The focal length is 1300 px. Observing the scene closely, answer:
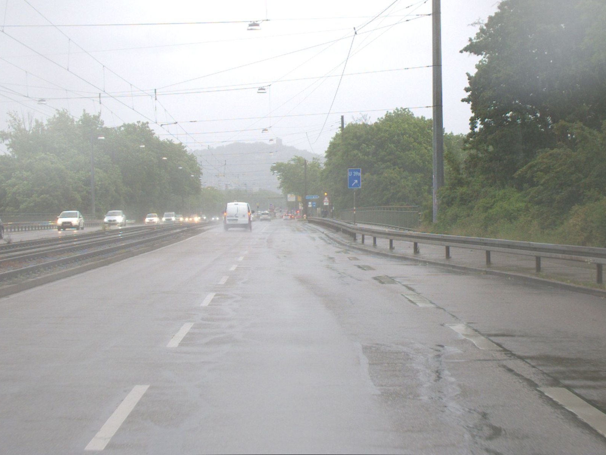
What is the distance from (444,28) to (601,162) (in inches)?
630

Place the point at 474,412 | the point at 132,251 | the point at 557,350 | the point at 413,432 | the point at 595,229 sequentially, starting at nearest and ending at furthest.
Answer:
the point at 413,432, the point at 474,412, the point at 557,350, the point at 595,229, the point at 132,251

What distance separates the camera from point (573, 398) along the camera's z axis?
35.3ft

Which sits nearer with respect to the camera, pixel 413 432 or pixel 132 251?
pixel 413 432

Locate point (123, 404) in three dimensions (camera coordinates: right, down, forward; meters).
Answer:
(-1.41, 1.39, 10.21)

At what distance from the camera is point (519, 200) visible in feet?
151

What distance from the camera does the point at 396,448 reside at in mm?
8510

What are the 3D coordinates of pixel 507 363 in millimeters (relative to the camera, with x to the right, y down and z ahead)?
(2068, 1369, 13153)

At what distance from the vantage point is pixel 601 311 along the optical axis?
784 inches

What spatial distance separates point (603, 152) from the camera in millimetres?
39927

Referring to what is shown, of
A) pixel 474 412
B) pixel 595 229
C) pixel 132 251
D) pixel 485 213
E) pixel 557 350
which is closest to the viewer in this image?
pixel 474 412

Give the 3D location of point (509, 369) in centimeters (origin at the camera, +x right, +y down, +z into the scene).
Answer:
(201, 137, 1264)

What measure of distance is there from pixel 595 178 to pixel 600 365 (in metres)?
27.2

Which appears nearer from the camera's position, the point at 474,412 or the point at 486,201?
the point at 474,412

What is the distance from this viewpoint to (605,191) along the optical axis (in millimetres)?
38236

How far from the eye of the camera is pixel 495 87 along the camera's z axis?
49.4m

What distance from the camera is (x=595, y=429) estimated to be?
363 inches

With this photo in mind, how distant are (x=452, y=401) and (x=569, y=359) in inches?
134

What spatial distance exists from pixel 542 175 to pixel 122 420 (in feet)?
106

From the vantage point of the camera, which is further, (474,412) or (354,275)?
(354,275)

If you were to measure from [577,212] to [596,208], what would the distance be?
308cm

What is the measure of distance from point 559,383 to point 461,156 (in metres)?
45.6

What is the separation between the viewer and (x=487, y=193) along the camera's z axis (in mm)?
54894
